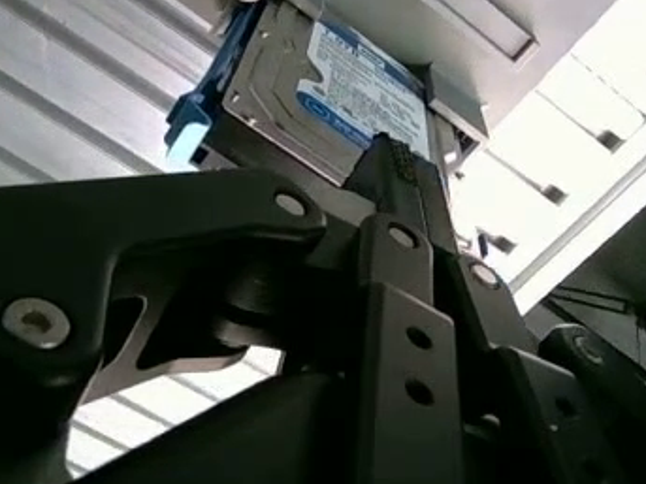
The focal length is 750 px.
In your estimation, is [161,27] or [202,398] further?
[202,398]

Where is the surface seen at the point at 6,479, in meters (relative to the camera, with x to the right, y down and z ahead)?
(-0.029, 0.022, 0.070)

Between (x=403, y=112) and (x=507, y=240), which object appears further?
(x=507, y=240)

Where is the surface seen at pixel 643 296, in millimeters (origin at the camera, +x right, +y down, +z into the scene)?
(595, 101, 1365)

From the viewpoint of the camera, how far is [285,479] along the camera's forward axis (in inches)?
2.92

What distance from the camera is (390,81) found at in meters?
0.316

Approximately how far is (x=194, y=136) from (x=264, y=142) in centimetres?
2.0

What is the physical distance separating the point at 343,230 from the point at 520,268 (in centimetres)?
31.4

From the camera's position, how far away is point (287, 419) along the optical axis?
8.1cm

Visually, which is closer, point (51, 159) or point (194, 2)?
point (194, 2)

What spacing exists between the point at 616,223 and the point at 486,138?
114 millimetres

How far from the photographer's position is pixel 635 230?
128.9 cm

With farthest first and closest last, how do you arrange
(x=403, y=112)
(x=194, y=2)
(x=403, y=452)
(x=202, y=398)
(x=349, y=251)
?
(x=202, y=398) > (x=194, y=2) > (x=403, y=112) > (x=349, y=251) > (x=403, y=452)

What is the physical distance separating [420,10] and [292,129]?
0.139 metres

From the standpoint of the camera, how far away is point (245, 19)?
28.3cm

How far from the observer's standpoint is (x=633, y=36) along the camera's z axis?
1.124 feet

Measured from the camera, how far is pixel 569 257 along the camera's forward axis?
16.15 inches

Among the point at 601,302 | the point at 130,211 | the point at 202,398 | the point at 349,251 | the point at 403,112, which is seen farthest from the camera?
the point at 601,302

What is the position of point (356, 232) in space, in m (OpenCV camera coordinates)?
(0.006, -0.002, 0.122)

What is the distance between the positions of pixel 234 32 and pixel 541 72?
0.152 metres

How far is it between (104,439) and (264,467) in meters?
0.469

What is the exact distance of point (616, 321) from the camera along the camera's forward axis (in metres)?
1.361

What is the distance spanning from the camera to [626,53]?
13.67 inches
